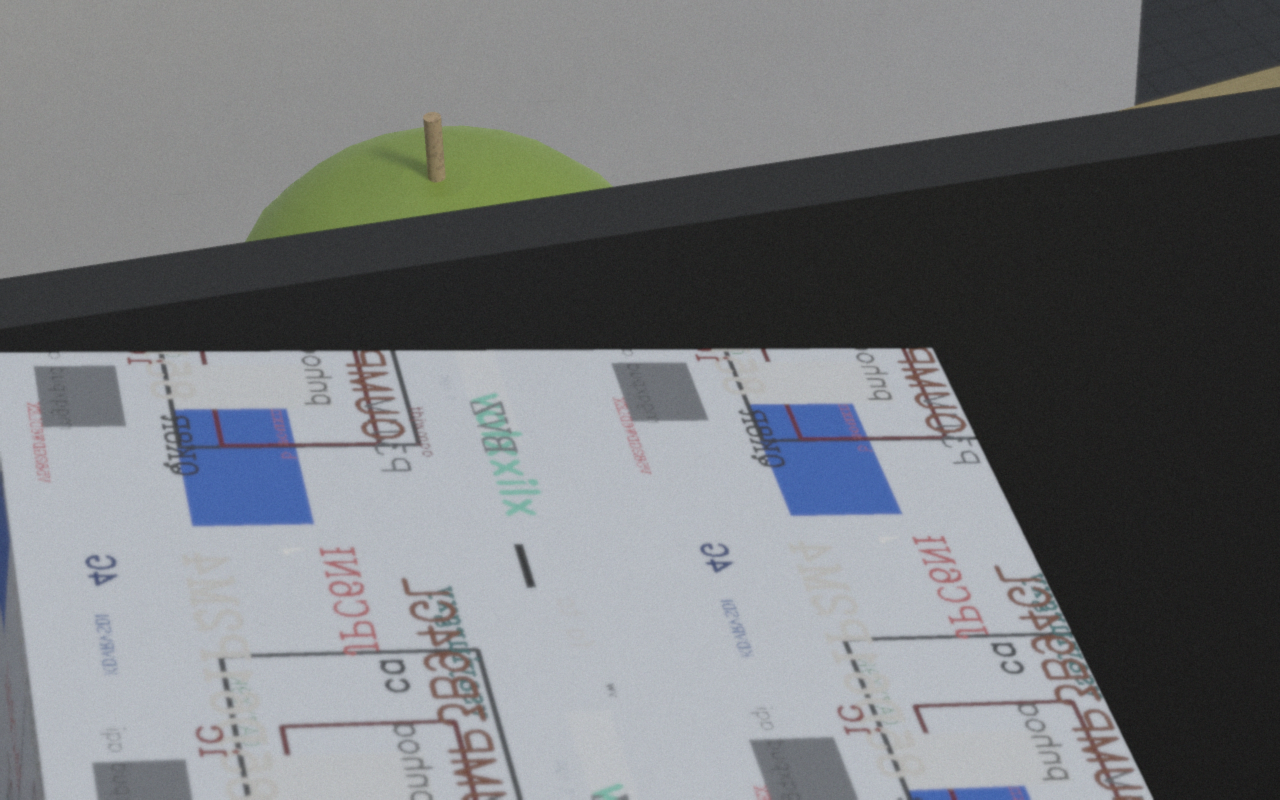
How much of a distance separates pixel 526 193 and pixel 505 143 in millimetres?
14

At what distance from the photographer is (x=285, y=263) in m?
0.393

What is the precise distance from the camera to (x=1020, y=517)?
43.4cm

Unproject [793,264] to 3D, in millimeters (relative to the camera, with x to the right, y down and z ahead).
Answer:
(17, -15, 403)

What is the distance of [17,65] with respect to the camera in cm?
62.0

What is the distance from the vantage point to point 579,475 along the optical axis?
1.076ft

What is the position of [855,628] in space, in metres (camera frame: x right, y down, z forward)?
(0.019, 0.020, 0.315)

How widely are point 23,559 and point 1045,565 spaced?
16.9 centimetres

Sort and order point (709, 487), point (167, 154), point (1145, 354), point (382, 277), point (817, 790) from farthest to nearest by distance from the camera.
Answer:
1. point (167, 154)
2. point (1145, 354)
3. point (382, 277)
4. point (709, 487)
5. point (817, 790)

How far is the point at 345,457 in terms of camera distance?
325mm

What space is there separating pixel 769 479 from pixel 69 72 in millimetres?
320

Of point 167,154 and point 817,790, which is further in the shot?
point 167,154

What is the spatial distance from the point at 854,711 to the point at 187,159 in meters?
0.360

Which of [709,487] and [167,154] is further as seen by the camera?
[167,154]

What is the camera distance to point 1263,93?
1.359ft

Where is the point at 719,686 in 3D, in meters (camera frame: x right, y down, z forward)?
(0.007, 0.024, 0.306)

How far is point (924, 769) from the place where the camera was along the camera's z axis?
301 millimetres

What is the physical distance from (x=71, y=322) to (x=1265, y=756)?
174 mm

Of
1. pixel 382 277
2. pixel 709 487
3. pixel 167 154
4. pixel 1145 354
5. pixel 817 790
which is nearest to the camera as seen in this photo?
pixel 817 790

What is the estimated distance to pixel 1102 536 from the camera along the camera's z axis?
43.9cm

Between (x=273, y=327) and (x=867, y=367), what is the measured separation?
7.6 centimetres

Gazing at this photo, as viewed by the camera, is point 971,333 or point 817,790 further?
point 971,333

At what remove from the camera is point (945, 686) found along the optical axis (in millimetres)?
311
